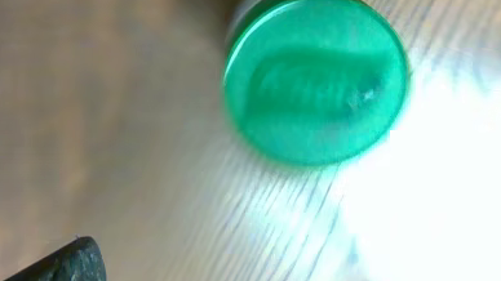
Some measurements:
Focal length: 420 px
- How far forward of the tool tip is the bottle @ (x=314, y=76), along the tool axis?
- 0.068 meters
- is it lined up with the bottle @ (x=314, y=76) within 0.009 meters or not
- no
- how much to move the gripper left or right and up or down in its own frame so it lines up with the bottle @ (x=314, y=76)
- right by 0.003 meters, up by 0.021 meters
